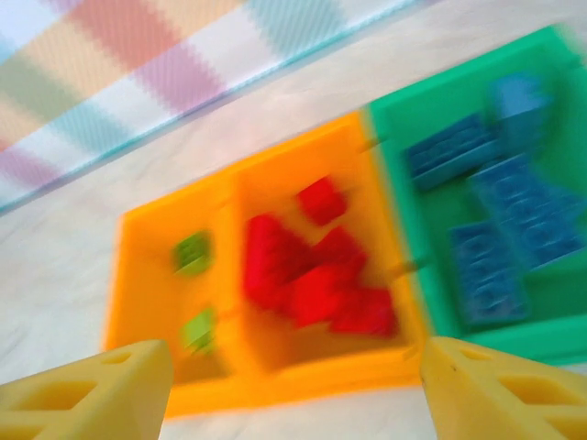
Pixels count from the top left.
Q: How long is the long blue plastic brick at <533, 219> at its longest point, in mm? Tell me briefly.
A: Best guess, 66 mm.
Q: What gripper opening do I need for the long blue plastic brick at <533, 219>, in mm? Tell me briefly.
A: 37 mm, roughly.
Q: Depth estimate for the long blue plastic brick at <533, 219>, please. (in mm) Tell me briefly.
A: Its depth is about 216 mm.
